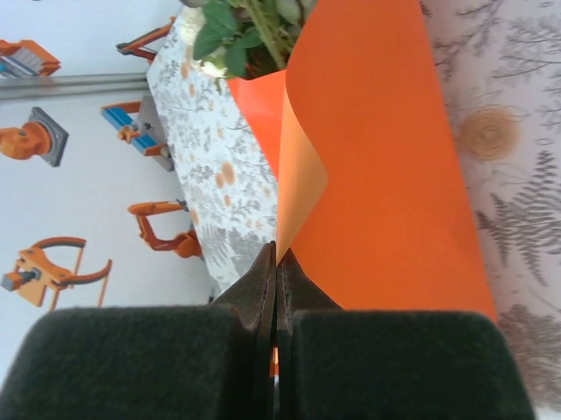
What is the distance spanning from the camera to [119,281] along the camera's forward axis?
0.742 m

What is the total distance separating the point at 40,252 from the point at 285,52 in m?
0.634

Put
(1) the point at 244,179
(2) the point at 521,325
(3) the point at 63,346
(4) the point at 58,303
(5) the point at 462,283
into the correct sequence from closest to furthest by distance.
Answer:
(3) the point at 63,346 → (5) the point at 462,283 → (2) the point at 521,325 → (1) the point at 244,179 → (4) the point at 58,303

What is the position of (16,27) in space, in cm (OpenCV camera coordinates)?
(-41.3, -28.2, 53.2)

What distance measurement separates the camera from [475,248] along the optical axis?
259 mm

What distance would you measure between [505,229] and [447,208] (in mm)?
60

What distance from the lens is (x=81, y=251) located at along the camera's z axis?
0.710 m

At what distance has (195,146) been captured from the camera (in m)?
0.651

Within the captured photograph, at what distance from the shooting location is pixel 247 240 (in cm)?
59.3

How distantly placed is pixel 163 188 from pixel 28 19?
39.8cm

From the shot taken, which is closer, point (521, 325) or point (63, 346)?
point (63, 346)

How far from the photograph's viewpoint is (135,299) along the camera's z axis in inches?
29.70

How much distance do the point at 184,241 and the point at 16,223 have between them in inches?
13.02

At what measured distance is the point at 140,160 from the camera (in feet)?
2.621

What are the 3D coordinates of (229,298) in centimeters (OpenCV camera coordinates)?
(-1.3, 2.3, 8.7)

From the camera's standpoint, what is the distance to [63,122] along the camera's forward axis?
719 millimetres

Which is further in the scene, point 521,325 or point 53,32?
point 53,32

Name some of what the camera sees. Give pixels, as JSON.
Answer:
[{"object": "paper", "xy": [394, 175]}]
